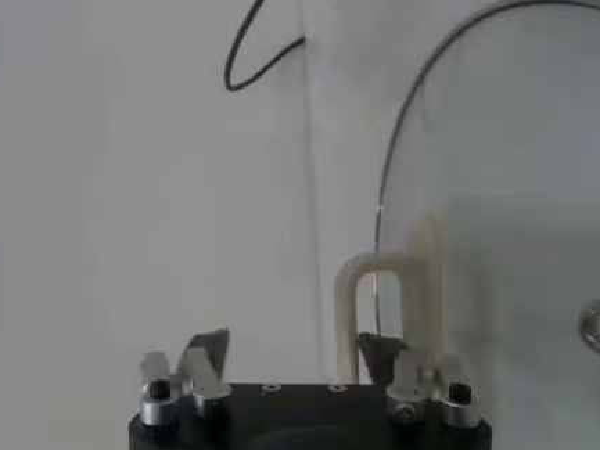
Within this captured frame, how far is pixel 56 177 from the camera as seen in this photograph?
0.553 meters

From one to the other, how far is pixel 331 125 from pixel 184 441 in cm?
40.4

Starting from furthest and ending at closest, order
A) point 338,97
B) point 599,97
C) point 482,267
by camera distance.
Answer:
1. point 338,97
2. point 482,267
3. point 599,97

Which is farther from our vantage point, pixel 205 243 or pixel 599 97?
pixel 205 243

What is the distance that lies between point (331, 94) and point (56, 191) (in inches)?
14.15

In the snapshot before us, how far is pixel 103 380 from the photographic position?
0.564 m

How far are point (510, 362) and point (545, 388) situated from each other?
21 mm

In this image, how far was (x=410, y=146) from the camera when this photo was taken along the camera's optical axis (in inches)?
11.27

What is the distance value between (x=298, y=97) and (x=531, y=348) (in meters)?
0.487

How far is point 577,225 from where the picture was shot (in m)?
0.159

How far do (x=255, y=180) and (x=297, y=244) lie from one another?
0.100 m

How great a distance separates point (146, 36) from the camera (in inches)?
22.52

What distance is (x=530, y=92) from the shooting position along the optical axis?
0.178 metres

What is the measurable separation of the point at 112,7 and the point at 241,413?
0.576 meters

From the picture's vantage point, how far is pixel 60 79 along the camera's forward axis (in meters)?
0.551

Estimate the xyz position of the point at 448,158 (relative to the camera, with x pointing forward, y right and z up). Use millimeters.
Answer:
(243, 77, 35)

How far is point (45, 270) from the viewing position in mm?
552

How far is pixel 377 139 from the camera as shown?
353 mm

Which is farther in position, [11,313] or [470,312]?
[11,313]

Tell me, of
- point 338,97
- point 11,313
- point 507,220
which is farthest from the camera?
point 11,313

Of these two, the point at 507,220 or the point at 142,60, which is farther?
the point at 142,60

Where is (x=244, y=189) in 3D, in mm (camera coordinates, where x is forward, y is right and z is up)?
(597, -74, 47)

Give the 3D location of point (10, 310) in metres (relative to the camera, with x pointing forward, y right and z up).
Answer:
(0.547, -0.365, -0.108)
